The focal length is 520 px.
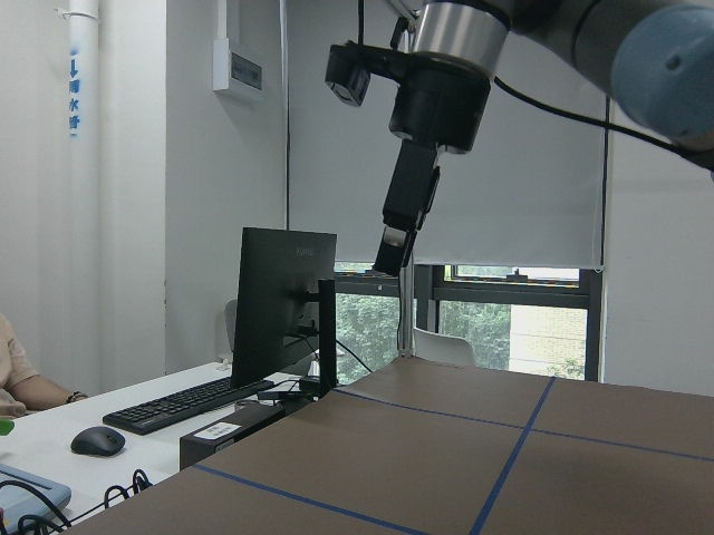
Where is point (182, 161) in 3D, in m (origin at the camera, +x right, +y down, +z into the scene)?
(-0.801, -0.499, 2.376)

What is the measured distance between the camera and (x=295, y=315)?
4.011 ft

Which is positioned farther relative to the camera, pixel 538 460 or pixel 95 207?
pixel 95 207

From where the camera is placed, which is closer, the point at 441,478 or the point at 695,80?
the point at 695,80

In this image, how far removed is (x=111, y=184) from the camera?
239.9 cm

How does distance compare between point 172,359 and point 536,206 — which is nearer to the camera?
point 172,359

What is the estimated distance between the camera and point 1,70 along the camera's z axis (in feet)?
7.440

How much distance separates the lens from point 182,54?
2.372 meters

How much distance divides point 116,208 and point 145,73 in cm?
62.7

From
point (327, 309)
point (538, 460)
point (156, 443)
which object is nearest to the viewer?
point (538, 460)

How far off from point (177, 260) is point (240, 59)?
3.662 ft

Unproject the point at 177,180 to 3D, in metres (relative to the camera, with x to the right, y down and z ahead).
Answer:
(-0.812, -0.407, 2.349)

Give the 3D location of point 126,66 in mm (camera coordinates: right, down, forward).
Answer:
(-1048, -926, 2351)

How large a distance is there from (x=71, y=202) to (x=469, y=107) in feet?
7.947

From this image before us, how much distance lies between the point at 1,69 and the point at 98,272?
978 millimetres

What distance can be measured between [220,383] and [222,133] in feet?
5.139

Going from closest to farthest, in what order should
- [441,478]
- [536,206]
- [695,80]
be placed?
[695,80] < [441,478] < [536,206]

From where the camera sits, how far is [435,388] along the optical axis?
113.8 centimetres

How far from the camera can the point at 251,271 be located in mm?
1008

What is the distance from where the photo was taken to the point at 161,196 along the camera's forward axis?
228.9 cm

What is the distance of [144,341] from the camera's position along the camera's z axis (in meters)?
2.344

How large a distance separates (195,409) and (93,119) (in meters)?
1.738

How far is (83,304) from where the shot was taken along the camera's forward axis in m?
2.397
